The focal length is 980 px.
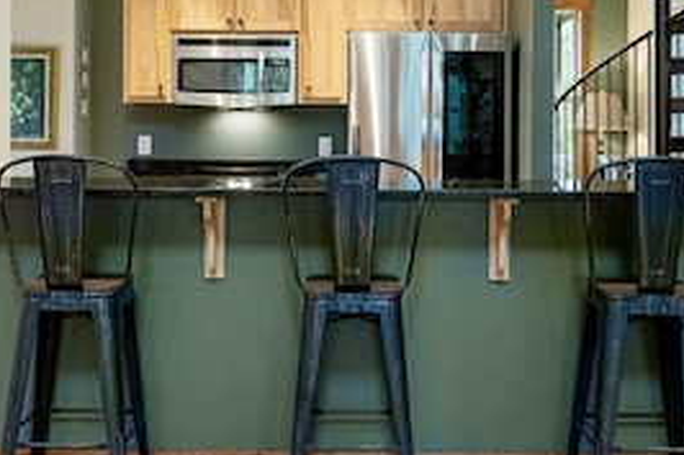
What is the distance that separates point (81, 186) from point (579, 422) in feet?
5.50

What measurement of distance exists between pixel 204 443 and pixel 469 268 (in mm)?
1016

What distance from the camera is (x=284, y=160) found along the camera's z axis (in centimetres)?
631

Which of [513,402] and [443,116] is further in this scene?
[443,116]

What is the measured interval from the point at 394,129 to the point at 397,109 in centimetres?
12

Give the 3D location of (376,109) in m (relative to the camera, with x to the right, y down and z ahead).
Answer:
(0.20, -0.67, 5.53)

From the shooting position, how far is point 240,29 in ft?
18.6

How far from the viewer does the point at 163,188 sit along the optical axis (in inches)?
120

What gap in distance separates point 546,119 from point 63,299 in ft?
9.07

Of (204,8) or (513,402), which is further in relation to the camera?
(204,8)

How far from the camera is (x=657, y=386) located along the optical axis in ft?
10.5

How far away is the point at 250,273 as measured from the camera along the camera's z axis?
3.21 meters

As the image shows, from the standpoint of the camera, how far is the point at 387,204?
10.3 ft

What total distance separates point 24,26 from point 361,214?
23.8 ft

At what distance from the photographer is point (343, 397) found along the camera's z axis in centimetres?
322

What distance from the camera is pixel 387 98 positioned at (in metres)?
5.50

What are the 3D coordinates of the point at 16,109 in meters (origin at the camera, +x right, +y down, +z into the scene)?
(-3.05, -1.12, 9.22)

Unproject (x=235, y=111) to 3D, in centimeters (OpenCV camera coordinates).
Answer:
(-68, -74, 625)

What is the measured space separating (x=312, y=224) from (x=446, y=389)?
0.68 metres

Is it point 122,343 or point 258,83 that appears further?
point 258,83

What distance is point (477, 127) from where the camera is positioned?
5382 millimetres
